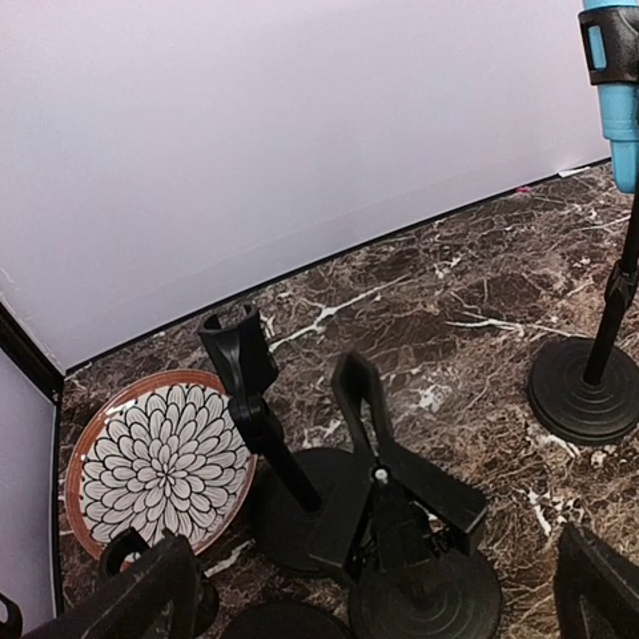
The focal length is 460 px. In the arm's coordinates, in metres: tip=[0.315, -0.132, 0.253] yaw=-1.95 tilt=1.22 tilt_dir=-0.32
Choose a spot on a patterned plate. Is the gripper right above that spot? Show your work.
Patterned plate: at (164, 459)
Going straight down, the gripper lands: below the image
Gap right in the image ≈ -0.234 m
Gap up in the image ≈ 0.159 m
Image right, in the arm's axes = (cos(yaw), sin(yaw)) = (cos(-1.95), sin(-1.95)) = (-0.370, -0.929)
Image up, in the arm's axes = (-sin(yaw), cos(yaw)) = (0.929, -0.370)
Move = gap right · image right + gap up · image up = -0.234 · (-0.370, -0.929) + 0.159 · (0.929, -0.370) = (0.234, 0.159) m
New position = tip + move = (0.315, -0.132) + (0.234, 0.159) = (0.549, 0.027) m
Length of the move = √(0.234² + 0.159²) = 0.283 m
Lined up (within 0.02 m)? 0.283 ≥ 0.02, so no
